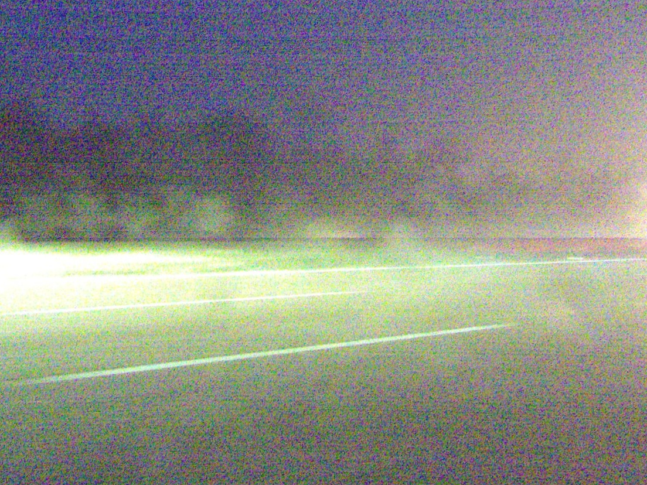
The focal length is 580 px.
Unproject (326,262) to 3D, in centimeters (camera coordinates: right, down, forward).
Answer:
(7, 58, 1745)

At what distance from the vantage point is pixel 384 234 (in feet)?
63.2

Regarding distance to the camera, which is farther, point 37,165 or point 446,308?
point 37,165

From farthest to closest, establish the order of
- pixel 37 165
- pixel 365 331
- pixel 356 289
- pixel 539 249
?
pixel 37 165
pixel 539 249
pixel 356 289
pixel 365 331

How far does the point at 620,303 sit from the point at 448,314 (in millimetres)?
3943

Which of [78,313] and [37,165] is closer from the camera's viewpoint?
[78,313]

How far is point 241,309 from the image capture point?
29.3 ft

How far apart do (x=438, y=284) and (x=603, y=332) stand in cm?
480

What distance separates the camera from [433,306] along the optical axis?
9763 mm

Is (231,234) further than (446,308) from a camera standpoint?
Yes

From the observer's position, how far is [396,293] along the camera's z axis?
11.4 m

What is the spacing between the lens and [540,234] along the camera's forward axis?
24.3 m

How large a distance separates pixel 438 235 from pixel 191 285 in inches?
451

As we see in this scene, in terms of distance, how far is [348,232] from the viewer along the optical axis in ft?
71.9

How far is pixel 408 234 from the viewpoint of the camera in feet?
65.1

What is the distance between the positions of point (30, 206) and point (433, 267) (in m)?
30.9

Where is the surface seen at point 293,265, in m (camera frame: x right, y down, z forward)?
(-0.86, 0.60, 16.41)

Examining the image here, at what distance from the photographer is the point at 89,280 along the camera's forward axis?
1220 cm

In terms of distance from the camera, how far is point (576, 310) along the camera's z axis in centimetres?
1001

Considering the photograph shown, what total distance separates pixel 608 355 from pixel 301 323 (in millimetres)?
3646

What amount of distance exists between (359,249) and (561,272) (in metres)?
5.68

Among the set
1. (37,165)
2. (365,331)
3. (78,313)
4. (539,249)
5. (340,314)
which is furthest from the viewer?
(37,165)

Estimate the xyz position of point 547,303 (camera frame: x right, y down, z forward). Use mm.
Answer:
(3864, 1006, 10617)
